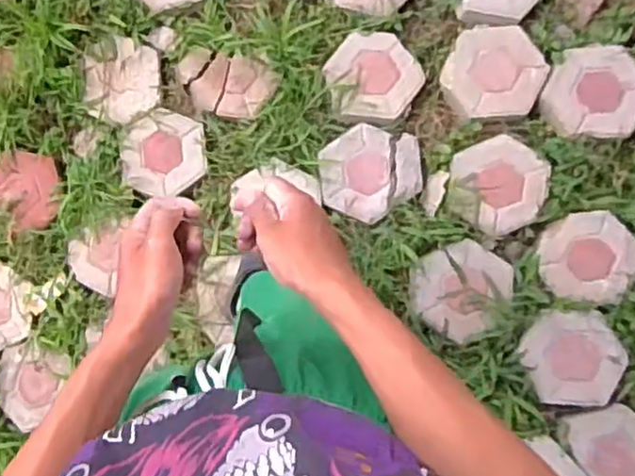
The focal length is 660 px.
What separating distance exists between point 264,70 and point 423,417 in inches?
45.17

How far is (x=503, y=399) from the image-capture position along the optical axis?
153.1 cm

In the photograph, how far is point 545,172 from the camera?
5.082ft

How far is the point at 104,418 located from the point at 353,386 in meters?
0.201

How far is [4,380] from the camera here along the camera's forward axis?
1.380 m

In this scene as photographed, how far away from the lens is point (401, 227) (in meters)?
1.520

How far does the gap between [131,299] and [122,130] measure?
3.484ft

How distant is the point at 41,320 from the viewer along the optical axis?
1408 mm

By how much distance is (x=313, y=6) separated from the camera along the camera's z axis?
1525mm

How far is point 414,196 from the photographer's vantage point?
1540 millimetres

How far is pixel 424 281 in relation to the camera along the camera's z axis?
1.513 meters

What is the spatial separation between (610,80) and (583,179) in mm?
215

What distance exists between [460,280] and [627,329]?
0.347m

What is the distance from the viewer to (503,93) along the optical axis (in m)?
1.548

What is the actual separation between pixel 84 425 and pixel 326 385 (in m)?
0.193

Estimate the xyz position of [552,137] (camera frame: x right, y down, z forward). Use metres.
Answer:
(0.475, -0.216, 1.566)

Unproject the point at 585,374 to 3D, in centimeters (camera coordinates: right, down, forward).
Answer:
(53.4, 28.7, 155.9)

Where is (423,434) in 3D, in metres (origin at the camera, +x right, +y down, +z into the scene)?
(0.066, 0.135, 0.485)
